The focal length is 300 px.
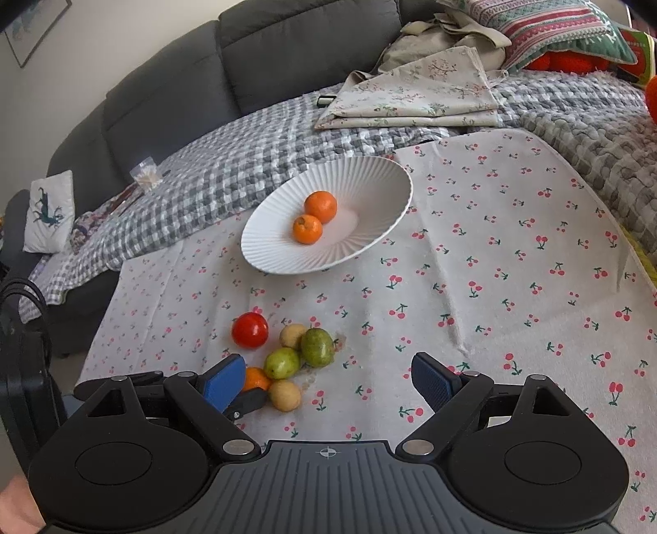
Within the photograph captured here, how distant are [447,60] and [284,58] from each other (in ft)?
1.730

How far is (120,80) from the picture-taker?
911 millimetres

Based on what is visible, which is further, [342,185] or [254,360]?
[342,185]

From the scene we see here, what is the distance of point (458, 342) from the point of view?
227 millimetres

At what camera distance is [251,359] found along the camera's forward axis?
0.979 ft

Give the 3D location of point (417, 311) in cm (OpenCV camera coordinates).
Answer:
(7.8, 2.4, 26.2)

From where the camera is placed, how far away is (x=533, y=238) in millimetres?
252

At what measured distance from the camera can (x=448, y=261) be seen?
28.3 centimetres

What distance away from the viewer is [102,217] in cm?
86.8

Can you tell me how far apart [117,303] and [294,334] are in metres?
0.447

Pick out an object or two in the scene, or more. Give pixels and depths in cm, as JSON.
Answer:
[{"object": "white ribbed plate", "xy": [382, 185], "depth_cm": 36.1}, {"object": "red tomato", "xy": [249, 330], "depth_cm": 29.3}, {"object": "orange", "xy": [254, 378], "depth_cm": 25.0}, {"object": "dark sofa", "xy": [288, 45], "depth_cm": 71.0}]

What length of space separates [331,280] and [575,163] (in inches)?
13.05

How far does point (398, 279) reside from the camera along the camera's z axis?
0.294 m

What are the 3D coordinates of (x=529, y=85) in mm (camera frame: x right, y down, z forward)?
(359, -355, 374)

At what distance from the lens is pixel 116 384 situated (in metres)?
0.075

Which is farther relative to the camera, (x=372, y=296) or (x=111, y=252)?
(x=111, y=252)

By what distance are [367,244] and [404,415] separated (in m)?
0.155

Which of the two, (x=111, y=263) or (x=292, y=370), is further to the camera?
(x=111, y=263)
